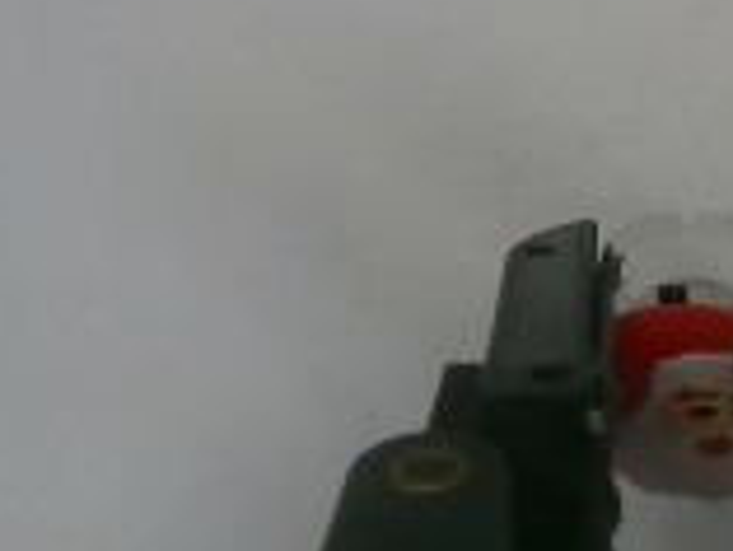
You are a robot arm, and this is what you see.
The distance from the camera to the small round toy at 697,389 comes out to 8.5 cm.
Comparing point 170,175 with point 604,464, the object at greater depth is point 170,175.
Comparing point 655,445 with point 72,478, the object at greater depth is point 72,478.
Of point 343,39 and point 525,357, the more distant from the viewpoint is point 343,39.
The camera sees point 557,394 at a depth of 7.3 cm.
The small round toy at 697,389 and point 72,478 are 10.0 cm apart.
